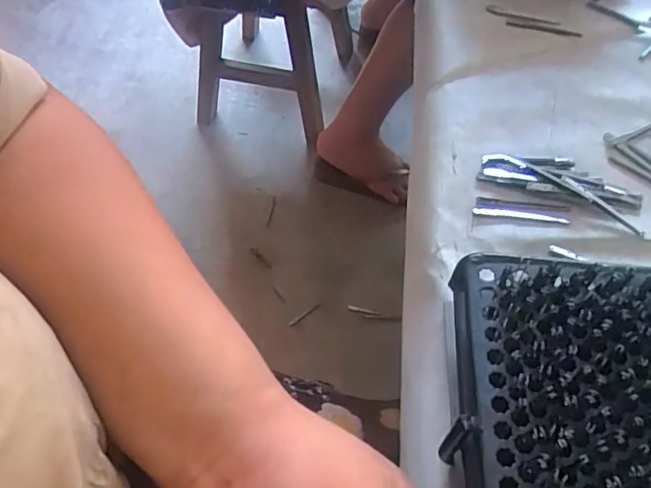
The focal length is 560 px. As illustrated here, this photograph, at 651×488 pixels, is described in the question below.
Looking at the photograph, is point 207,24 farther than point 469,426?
Yes

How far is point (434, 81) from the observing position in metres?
0.480

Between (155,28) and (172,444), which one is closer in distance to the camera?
(172,444)

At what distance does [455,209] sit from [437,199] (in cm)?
1.5

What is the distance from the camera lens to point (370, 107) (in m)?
0.998

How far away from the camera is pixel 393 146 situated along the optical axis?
104.2 cm

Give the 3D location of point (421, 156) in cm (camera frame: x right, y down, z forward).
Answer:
(7.6, -7.0, 44.5)

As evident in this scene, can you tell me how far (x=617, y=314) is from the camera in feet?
0.899

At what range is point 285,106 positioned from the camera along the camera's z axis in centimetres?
112.1

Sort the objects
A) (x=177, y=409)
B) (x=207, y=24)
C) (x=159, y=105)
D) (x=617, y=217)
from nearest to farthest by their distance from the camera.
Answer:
1. (x=177, y=409)
2. (x=617, y=217)
3. (x=207, y=24)
4. (x=159, y=105)

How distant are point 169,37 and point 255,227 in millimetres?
466

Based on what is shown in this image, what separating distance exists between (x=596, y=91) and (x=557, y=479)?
0.347 metres

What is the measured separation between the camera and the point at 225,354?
23.6cm

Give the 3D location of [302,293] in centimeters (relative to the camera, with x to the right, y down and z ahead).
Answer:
(-3.8, 8.4, 95.2)

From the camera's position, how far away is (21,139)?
0.861ft

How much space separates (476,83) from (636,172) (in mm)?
144

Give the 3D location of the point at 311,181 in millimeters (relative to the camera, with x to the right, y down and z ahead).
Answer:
(-26, -120, 1068)

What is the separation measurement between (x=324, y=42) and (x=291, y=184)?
458mm

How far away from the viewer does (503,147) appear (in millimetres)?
438

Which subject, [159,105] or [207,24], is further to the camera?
[159,105]

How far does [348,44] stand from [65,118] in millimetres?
999

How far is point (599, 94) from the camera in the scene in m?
0.466

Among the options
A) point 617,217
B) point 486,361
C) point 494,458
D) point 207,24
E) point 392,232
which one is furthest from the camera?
point 392,232
